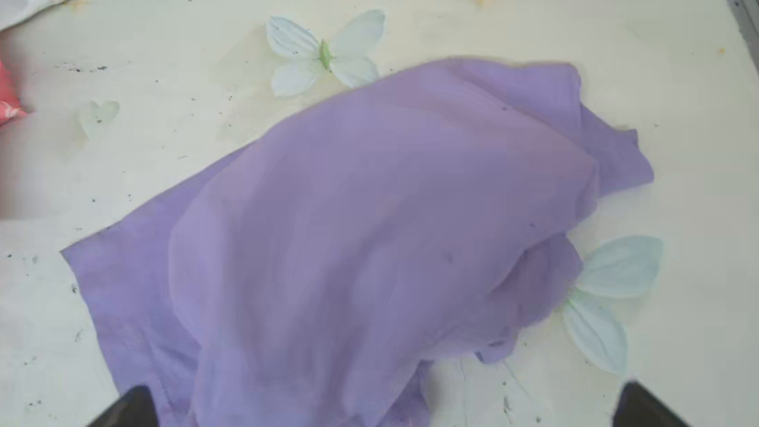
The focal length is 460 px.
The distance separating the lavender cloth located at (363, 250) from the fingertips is 5.3 inches.
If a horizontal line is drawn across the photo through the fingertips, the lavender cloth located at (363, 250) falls above it.
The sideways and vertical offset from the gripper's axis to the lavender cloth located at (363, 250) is 0.3 inches to the left and 2.3 inches down.
